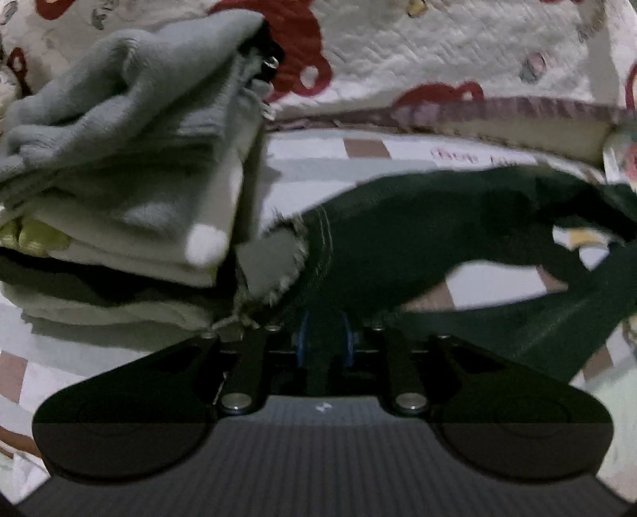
**Which one is less deep in the scene, the dark green garment at (418, 238) or pixel (379, 399)?**
pixel (379, 399)

**Determine the additional camera distance of pixel (565, 228) over pixel (256, 387). I need it in cm.**
28.9 cm

**What distance separates pixel (327, 242) from the camera (cm)?**
21.2 cm

**At what distance from the camera does pixel (517, 336) appear (cm)?**
23.4 cm

